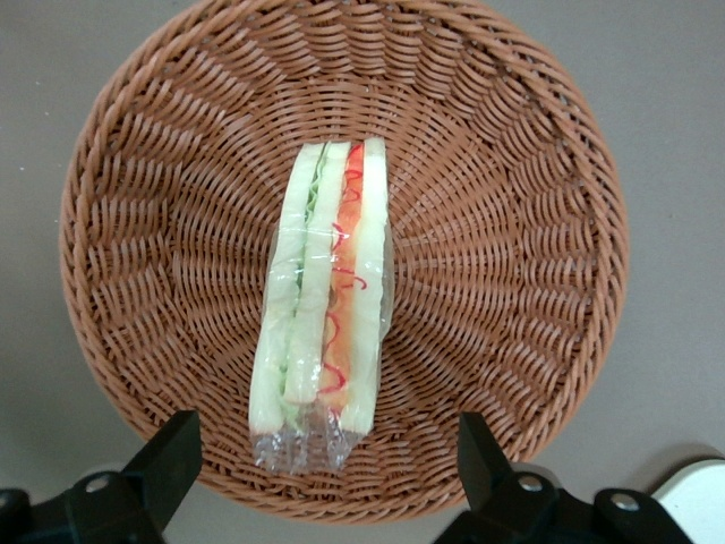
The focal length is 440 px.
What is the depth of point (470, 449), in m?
0.13
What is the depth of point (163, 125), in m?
0.23
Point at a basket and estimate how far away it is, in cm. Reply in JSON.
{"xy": [510, 227], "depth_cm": 25.7}
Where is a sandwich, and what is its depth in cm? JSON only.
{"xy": [323, 329], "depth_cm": 17.5}
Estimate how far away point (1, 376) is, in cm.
30.3
